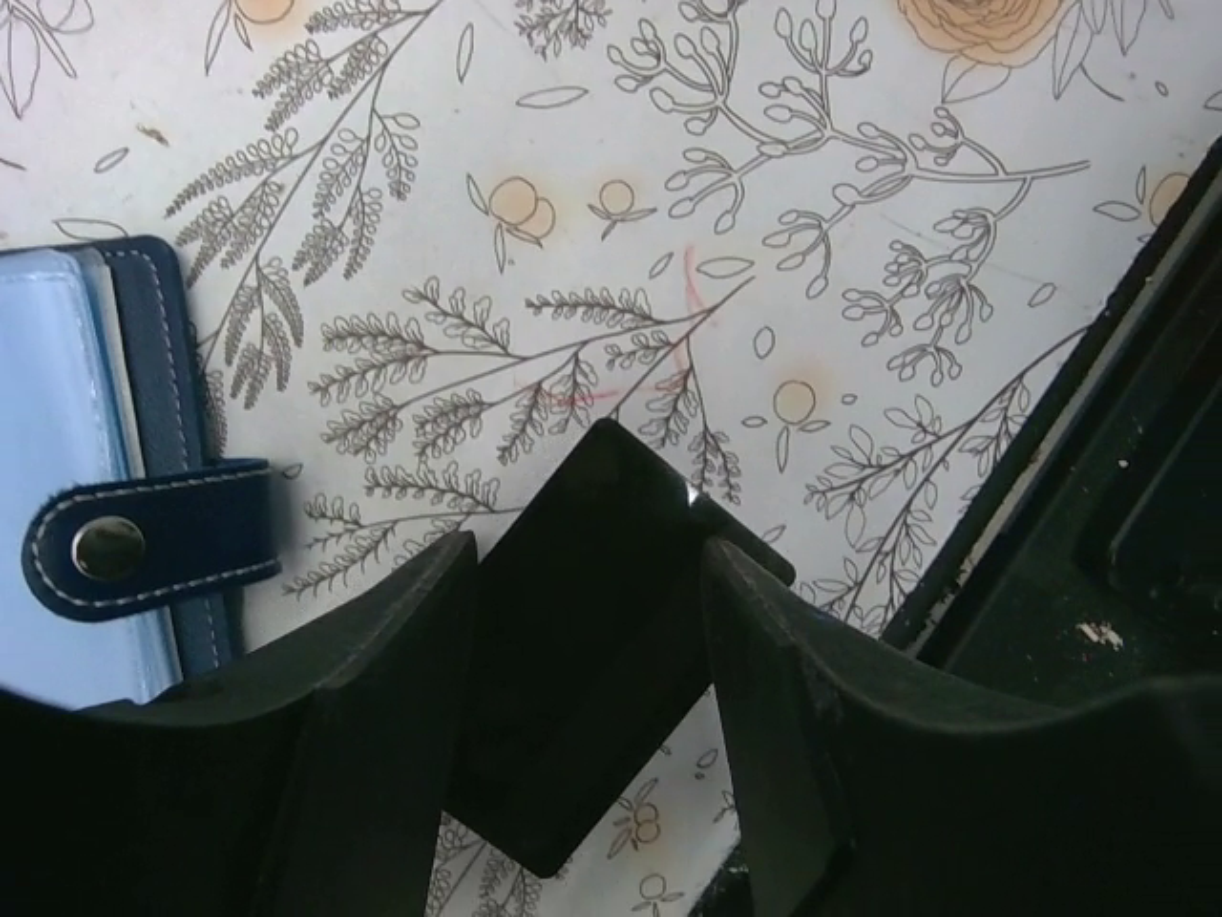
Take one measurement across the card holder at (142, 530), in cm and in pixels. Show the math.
Real span ≈ 7.8 cm
Edges: (139, 237), (139, 661)
Apparent span = 661 - 237 = 424 px
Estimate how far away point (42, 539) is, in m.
0.108
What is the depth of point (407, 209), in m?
0.145
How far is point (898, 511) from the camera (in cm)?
15.9
